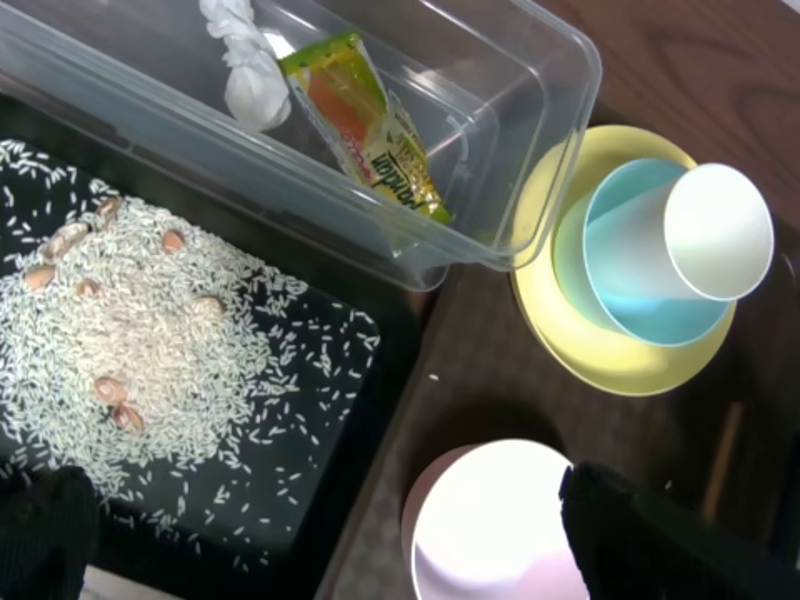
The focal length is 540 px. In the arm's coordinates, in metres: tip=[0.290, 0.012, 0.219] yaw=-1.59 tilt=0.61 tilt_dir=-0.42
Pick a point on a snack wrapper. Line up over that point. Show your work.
Snack wrapper: pixel (364, 134)
Spot straight below the gripper: (221, 396)
Error right in the image ≈ 0.081 m
Error up in the image ≈ 0.159 m
Image right, in the arm's axes = (cos(yaw), sin(yaw)) = (cos(-1.59), sin(-1.59)) = (-0.019, -1.000)
Image up, in the arm's axes = (-sin(yaw), cos(yaw)) = (1.000, -0.019)
Move = error right × image right + error up × image up = 0.081 × (-0.019, -1.000) + 0.159 × (1.000, -0.019) = (0.157, -0.084) m
Goal = tip + move = (0.290, 0.012) + (0.157, -0.084) = (0.447, -0.072) m
Length of the move = √(0.157² + (-0.084)²) = 0.178 m
Lined up already (within 0.02 m)? 0.178 ≥ 0.02, so no
